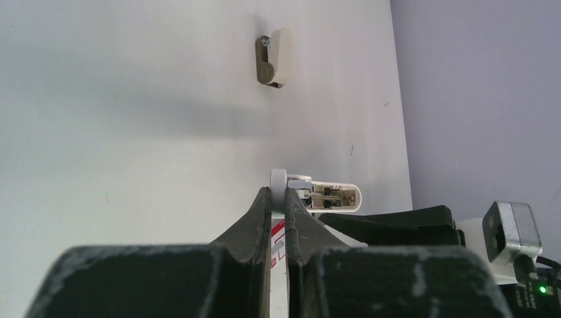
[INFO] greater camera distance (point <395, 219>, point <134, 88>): Point <395, 219>.
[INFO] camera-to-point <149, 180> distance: 9.4 in.
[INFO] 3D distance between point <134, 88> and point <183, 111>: 1.8 in.
